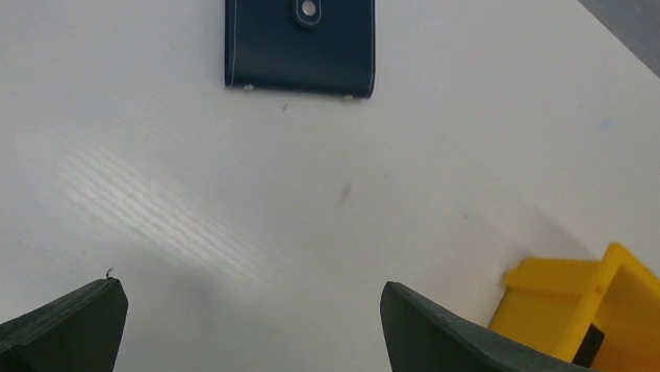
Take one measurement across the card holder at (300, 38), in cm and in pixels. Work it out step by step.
Physical size ≈ 10.7 cm
Opposite edges: (225, 41), (375, 41)
Apparent size = 375 - 225 = 150 px
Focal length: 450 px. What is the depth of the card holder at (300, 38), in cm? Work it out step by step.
Distance from the camera = focal length × physical size / apparent size = 450 × 10.7 / 150 = 32.1 cm
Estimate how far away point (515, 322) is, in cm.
33.2
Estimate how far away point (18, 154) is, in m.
0.27
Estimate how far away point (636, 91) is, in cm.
40.7
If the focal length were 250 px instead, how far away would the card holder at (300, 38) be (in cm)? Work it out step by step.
Distance from the camera = focal length × physical size / apparent size = 250 × 10.7 / 150 = 17.8 cm
